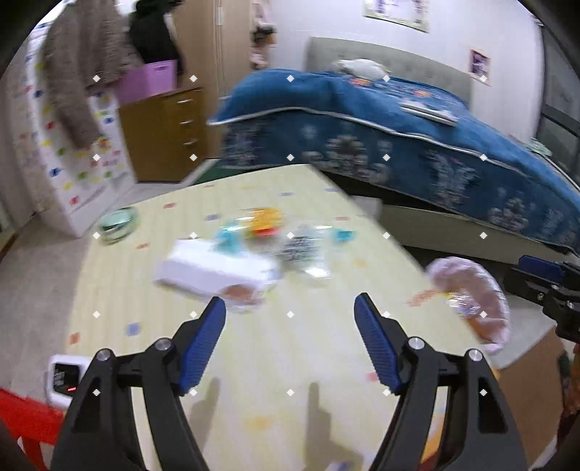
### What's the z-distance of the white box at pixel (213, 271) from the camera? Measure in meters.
0.221

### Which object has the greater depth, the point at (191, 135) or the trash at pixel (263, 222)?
point at (191, 135)

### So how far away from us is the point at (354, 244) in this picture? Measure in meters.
0.268

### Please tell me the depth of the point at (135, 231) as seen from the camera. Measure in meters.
0.286

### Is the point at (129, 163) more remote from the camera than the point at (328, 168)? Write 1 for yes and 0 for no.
1

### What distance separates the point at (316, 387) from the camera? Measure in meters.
0.148

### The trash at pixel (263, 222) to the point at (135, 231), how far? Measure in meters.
0.206

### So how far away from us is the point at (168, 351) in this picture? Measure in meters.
0.066

